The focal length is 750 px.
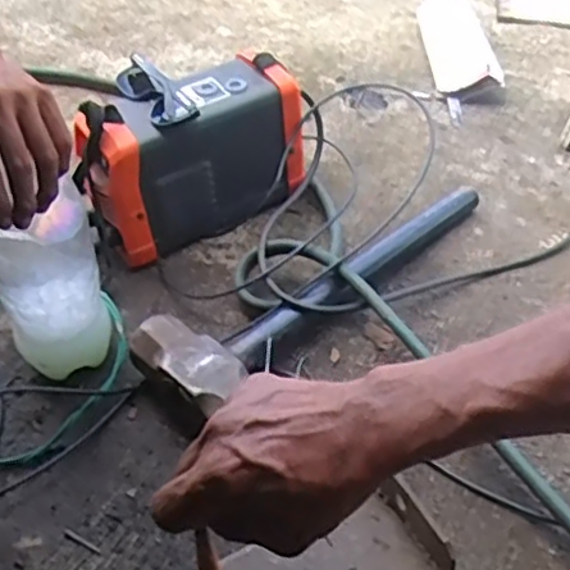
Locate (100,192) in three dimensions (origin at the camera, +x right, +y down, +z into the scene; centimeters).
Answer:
(-19.3, -9.6, 79.5)

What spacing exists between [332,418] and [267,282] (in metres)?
0.394

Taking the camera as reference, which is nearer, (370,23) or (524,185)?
(524,185)

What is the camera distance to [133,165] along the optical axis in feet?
2.532

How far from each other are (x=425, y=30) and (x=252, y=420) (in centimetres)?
99.5

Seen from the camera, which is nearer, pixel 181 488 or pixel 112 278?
pixel 181 488

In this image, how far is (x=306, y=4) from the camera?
1338 millimetres

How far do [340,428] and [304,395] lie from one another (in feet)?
0.104

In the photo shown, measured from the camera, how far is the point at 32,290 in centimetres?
65.2

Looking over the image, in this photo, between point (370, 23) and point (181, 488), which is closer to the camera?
point (181, 488)

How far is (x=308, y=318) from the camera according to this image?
2.462 ft

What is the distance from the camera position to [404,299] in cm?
79.6

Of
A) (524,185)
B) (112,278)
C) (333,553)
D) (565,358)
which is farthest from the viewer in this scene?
(524,185)

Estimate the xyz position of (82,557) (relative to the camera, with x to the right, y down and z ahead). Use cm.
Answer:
(-16.9, 22.8, 63.0)

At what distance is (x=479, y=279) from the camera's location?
0.809 meters

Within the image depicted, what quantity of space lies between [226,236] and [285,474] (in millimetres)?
547

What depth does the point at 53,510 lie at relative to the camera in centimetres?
66.0

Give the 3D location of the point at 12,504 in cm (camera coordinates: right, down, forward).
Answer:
(-24.0, 19.3, 66.8)

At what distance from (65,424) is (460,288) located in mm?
427

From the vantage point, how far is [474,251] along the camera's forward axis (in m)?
0.848

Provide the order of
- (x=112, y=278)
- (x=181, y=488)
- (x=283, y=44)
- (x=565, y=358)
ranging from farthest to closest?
(x=283, y=44), (x=112, y=278), (x=181, y=488), (x=565, y=358)

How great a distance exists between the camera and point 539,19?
1.338 metres

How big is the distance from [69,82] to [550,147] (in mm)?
678
